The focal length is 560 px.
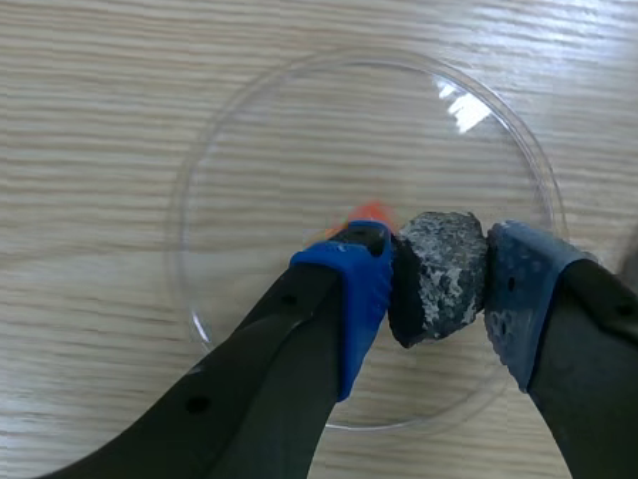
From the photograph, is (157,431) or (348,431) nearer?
(157,431)

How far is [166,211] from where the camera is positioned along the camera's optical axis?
14.4cm

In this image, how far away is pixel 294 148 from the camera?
0.467 ft

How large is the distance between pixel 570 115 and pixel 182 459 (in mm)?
123

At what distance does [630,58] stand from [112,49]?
13.3cm

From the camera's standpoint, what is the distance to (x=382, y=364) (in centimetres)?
14.3

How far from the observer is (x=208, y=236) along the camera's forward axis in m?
0.144

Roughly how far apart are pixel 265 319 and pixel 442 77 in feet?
0.265

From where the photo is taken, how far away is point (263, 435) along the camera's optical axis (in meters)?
0.084

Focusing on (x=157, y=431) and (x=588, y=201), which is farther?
(x=588, y=201)

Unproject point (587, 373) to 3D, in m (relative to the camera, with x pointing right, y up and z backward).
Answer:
(0.049, -0.024, -0.097)

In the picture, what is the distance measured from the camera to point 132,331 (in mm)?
145

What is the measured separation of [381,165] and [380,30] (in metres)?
0.034

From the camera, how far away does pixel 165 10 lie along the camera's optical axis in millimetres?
142

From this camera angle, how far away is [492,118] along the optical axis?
0.461 ft

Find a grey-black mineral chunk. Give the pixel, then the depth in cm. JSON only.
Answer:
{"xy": [435, 303], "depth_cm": 13.1}

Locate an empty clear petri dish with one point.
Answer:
(226, 142)

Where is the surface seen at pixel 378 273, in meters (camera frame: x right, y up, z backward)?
(0.014, -0.008, -0.131)

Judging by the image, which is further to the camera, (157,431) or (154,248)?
(154,248)
